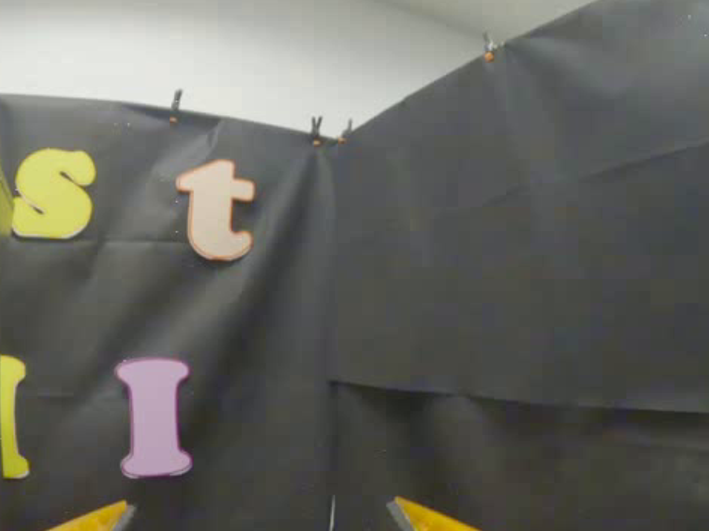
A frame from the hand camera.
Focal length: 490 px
1. For this photo, is the spot at (440, 498) or the spot at (573, 285) closer to the camera?
the spot at (573, 285)
2. Give me the direct distance from the spot at (503, 162) to the spot at (272, 365).
758 mm
3. I'd like the distance from the camera to the spot at (80, 140).
1025 mm
4. How far from the camera would you say the spot at (229, 483) is?
1051 mm
5. Depth estimate for the spot at (537, 431), please.
686 mm
